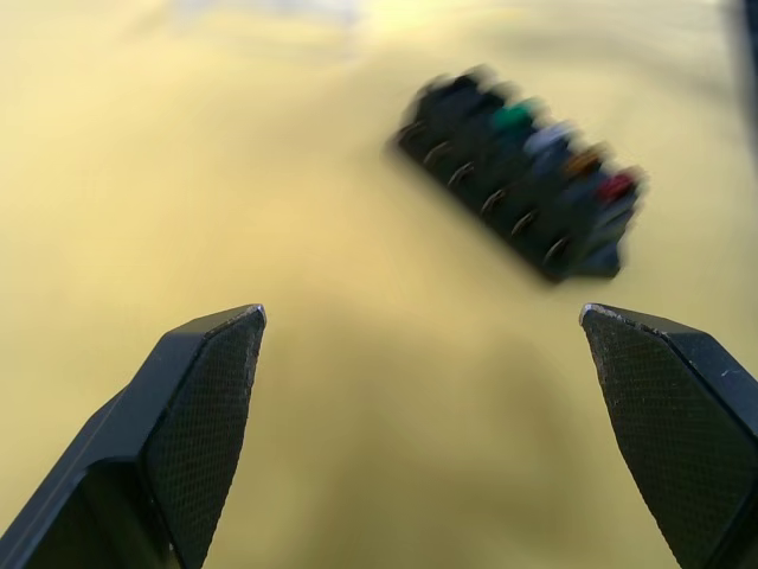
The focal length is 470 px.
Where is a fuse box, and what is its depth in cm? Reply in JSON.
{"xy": [521, 173], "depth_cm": 17.1}
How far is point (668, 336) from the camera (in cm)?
7.4
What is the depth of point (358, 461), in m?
0.103
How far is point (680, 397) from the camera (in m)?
0.070
